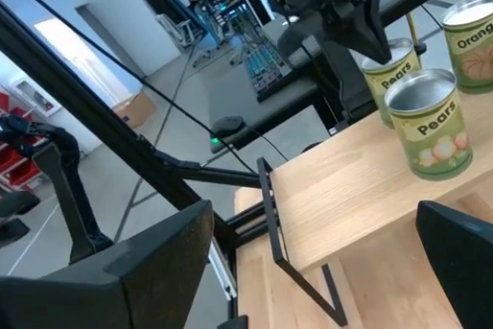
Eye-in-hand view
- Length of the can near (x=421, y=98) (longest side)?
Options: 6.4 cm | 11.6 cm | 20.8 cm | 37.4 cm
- 11.6 cm
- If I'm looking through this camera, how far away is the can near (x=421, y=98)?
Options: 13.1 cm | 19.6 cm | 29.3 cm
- 29.3 cm
